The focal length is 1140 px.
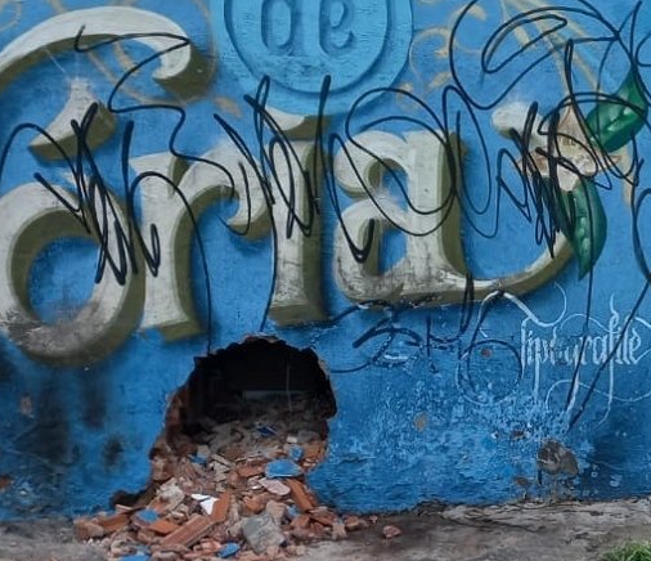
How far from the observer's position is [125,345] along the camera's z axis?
19.4 ft

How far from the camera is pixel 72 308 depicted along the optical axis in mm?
5888

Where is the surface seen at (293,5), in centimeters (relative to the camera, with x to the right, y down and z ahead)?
(-16, -140, 584)

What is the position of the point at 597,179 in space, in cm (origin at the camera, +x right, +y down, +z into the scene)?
(146, -54, 605)

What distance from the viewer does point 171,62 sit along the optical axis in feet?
19.1

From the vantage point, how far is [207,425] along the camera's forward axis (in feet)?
21.0

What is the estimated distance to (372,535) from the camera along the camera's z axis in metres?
5.73

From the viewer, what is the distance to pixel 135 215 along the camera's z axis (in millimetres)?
5858

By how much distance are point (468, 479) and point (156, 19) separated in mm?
2894

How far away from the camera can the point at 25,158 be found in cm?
583

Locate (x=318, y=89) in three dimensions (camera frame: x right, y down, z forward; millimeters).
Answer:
(-32, -983, 5875)

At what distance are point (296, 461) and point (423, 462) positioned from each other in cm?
68

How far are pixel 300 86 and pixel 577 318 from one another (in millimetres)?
1923

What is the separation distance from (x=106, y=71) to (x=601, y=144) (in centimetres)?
261

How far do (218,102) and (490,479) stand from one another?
8.06 ft

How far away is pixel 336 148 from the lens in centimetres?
590

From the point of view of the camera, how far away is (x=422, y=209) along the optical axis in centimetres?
597

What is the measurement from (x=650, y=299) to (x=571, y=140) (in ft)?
3.19
